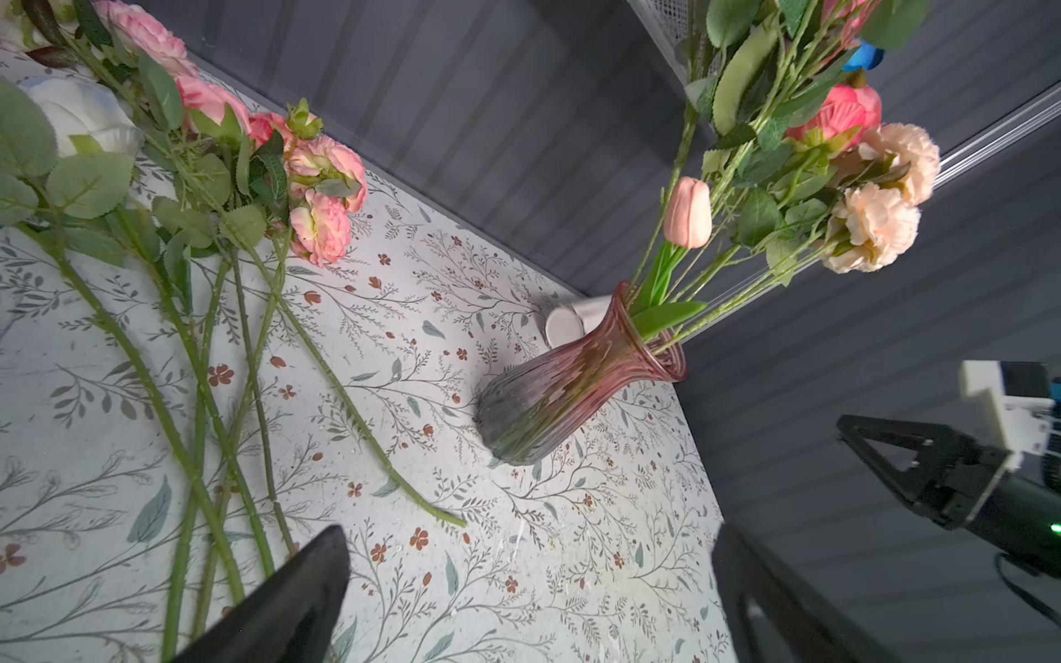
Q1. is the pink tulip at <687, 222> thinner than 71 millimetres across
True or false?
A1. True.

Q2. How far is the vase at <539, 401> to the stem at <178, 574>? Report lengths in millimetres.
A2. 270

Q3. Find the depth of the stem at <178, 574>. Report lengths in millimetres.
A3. 213

